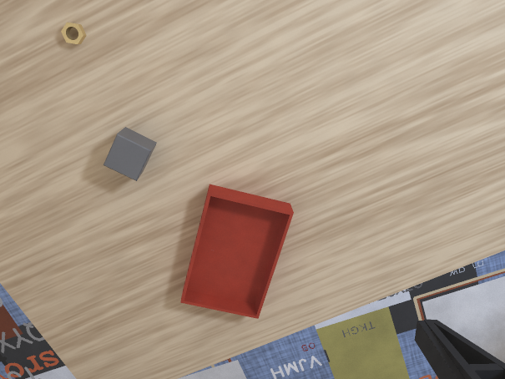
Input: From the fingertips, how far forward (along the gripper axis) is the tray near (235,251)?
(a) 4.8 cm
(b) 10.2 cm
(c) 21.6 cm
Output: c
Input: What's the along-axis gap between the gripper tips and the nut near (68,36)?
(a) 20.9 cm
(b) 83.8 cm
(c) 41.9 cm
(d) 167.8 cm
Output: a
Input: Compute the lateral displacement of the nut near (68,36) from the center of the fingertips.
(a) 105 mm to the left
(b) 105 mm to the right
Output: a
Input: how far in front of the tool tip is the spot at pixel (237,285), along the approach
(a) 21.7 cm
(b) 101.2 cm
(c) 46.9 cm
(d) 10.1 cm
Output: a
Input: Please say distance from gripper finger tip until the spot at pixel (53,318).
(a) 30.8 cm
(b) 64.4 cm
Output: a
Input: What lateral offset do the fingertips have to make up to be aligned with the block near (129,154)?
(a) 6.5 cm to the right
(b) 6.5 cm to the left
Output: b
